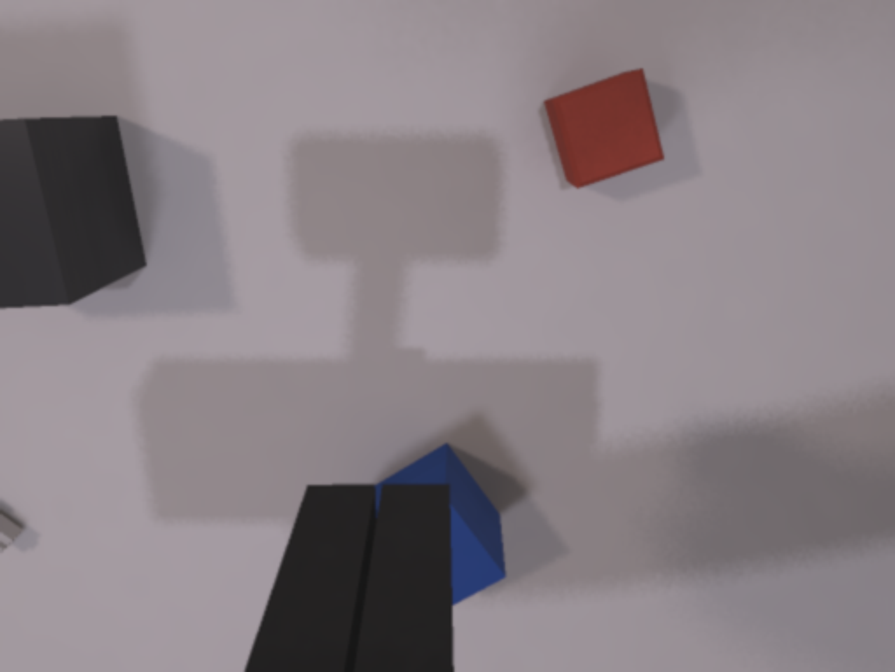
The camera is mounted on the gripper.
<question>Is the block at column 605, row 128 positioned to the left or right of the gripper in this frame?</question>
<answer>Right, as far as I can tell.</answer>
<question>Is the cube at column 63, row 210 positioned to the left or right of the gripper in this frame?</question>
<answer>Left, as far as I can tell.</answer>
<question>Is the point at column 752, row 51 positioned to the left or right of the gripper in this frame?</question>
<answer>Right, as far as I can tell.</answer>
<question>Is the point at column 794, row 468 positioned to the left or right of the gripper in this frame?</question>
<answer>Right, as far as I can tell.</answer>
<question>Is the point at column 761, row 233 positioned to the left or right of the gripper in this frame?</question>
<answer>Right, as far as I can tell.</answer>
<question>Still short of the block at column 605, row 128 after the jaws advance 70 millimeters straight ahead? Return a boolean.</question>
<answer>True</answer>
